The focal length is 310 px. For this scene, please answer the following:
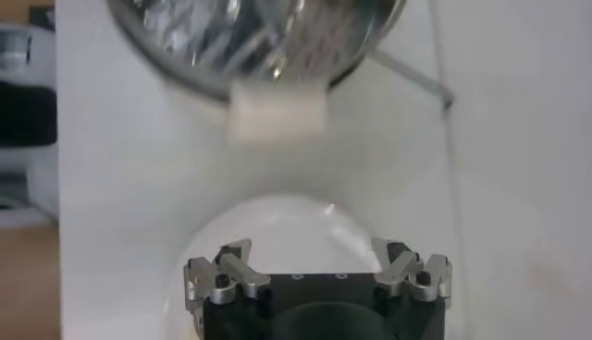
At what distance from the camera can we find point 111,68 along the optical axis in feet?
1.39

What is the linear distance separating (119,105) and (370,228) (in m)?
0.41

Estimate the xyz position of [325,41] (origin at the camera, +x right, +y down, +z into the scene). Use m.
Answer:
(0.029, -0.148, 0.333)

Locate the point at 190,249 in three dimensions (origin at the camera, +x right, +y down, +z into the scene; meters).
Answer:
(-0.146, 0.100, 0.409)

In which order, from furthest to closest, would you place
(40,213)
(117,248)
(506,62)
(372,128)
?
(40,213) > (506,62) > (372,128) > (117,248)

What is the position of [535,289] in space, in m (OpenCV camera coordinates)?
(0.409, 0.197, 0.521)

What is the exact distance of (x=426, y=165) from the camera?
501 millimetres

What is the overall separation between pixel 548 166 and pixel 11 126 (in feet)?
3.96

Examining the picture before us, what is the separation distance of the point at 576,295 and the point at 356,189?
17.80 inches

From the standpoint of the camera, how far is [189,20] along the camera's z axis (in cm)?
30.2

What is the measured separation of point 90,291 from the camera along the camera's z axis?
0.39 meters

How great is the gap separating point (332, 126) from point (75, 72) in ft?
1.22

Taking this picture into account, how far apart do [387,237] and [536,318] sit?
310 millimetres

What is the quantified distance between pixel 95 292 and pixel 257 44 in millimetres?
370

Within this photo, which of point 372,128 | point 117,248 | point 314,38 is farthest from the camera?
point 372,128

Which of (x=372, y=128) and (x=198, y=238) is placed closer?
(x=198, y=238)

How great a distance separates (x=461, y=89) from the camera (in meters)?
0.53

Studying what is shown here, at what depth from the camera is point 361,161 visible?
18.90 inches

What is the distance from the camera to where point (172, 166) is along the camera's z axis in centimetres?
42.5

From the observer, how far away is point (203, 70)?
0.936 ft

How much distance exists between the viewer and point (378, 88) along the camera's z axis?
0.50m

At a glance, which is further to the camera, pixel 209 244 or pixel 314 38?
pixel 209 244

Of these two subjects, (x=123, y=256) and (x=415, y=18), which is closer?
(x=123, y=256)
